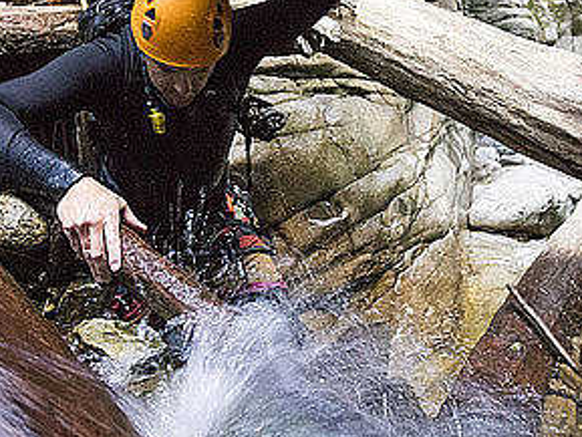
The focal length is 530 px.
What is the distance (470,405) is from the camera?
2364 millimetres

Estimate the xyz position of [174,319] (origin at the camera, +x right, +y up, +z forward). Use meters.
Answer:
(-0.40, -0.35, 2.05)

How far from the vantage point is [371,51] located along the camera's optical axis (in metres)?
3.48

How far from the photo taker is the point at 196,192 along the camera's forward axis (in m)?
3.48

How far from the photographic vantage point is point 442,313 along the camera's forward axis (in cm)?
549

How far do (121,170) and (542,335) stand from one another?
2.57 meters

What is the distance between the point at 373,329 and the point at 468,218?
3803mm

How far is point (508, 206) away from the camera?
7.75 metres

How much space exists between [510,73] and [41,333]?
2507 millimetres

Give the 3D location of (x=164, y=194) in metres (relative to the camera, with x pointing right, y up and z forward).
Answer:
(-0.74, 0.16, 3.35)

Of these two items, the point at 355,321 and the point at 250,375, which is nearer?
the point at 250,375

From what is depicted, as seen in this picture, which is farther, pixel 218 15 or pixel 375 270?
pixel 375 270

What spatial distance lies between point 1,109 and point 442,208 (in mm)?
5374

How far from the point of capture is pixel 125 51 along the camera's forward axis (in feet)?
9.26

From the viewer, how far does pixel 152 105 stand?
9.49 ft

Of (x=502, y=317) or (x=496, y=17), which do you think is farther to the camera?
(x=496, y=17)

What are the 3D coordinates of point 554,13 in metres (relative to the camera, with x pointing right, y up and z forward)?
(6.75, 5.23, 12.36)

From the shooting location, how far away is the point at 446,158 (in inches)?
298

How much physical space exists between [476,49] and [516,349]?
5.66 feet

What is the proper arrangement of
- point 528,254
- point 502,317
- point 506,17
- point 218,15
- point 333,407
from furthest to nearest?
point 506,17
point 528,254
point 502,317
point 218,15
point 333,407

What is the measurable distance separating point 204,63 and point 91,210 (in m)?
0.92

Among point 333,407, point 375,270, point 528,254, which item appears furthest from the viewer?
point 528,254

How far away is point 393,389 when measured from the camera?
8.62ft
